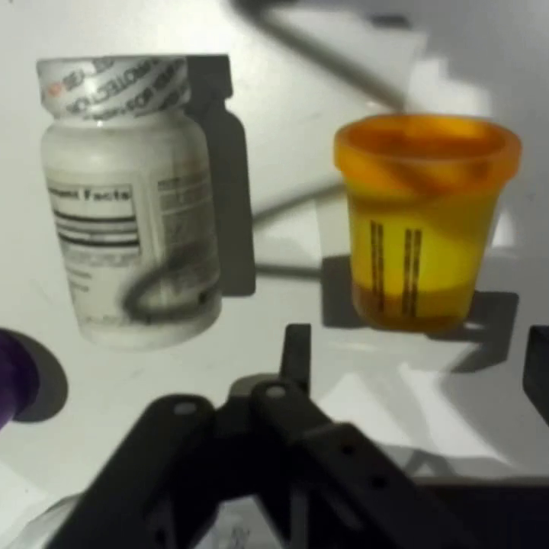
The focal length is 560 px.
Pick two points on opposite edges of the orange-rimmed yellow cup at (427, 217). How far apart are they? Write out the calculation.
Physical size ≈ 6.6 cm
Edge pixels: (427, 113), (427, 332)
Size in the image = 332 − 113 = 219 px
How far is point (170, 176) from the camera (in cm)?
15.0
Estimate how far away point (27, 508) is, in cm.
26.3
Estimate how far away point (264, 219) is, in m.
0.195
